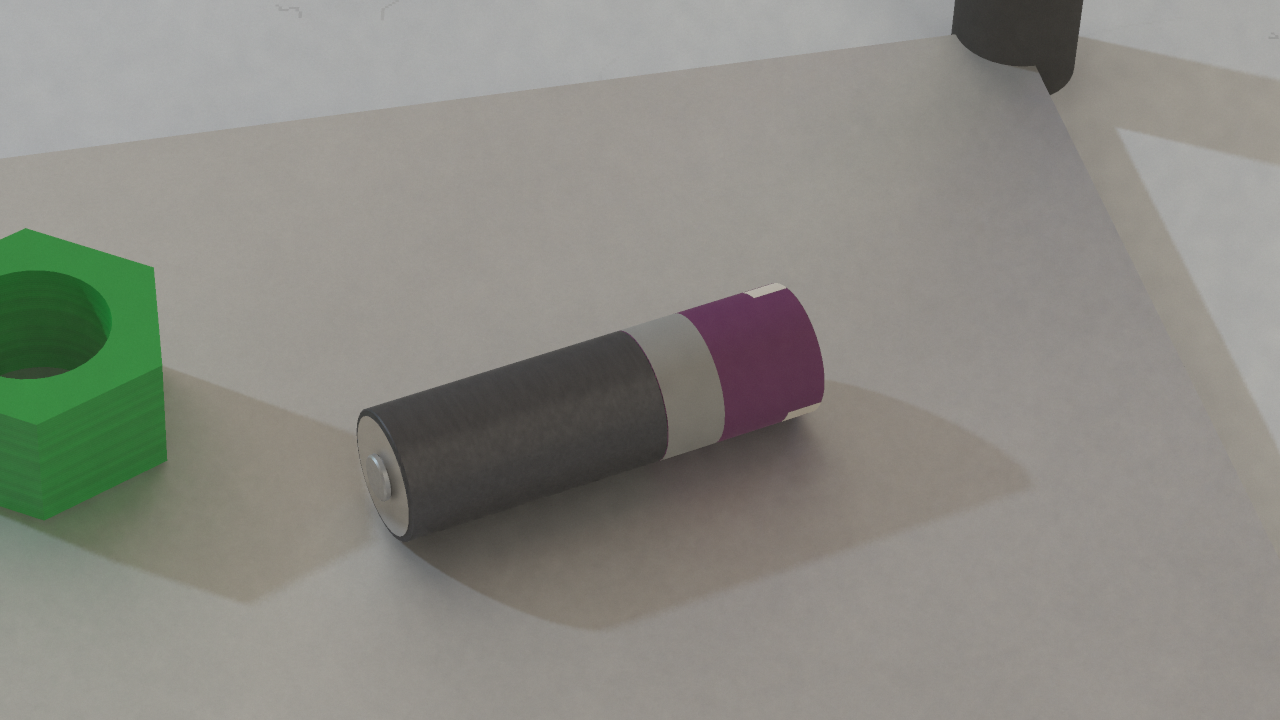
what is distance of the surface at (x=527, y=232) to the camera
approx. 28.0 inches
what is distance of the surface at (x=29, y=19) to the camera
approx. 29.9 inches
what is distance of the battery located at (x=589, y=411) to the camera
approx. 25.8 inches
